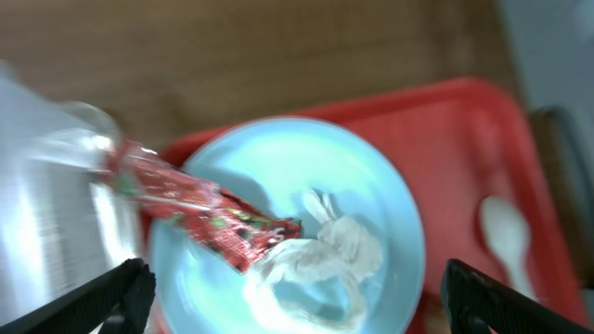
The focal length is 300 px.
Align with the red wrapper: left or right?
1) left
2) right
1
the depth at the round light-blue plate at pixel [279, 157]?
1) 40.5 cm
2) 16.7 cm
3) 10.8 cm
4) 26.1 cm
4
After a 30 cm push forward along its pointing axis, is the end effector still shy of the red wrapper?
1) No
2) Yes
1
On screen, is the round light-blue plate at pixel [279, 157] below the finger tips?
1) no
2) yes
1
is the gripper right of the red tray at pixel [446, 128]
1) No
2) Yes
1
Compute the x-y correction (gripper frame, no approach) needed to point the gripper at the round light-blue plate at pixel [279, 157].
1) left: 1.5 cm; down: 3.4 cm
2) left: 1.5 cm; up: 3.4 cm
1
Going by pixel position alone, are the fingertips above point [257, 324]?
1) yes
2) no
1
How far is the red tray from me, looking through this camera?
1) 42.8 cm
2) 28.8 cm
2
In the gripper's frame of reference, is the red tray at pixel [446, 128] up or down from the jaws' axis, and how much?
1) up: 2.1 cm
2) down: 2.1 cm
2
